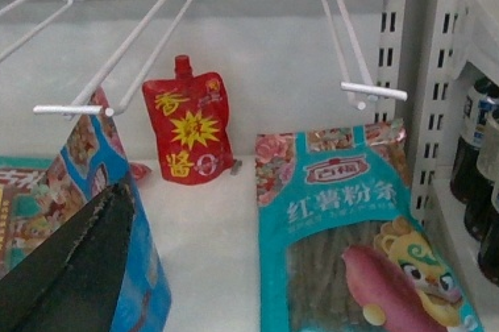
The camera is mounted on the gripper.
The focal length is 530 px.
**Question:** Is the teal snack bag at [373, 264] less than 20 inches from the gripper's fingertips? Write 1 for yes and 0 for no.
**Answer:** 1

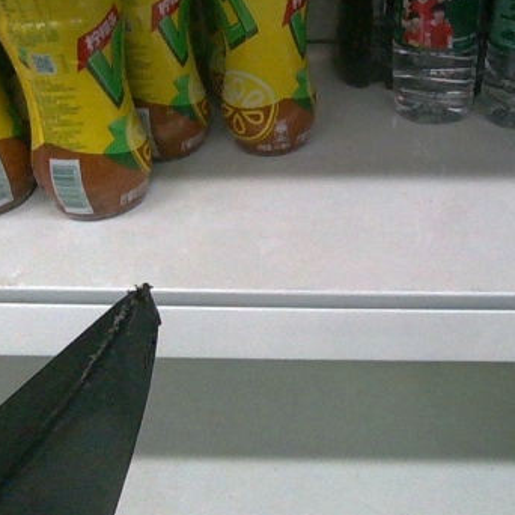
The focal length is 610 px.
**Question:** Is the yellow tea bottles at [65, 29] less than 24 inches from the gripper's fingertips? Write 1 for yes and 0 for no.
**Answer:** 1

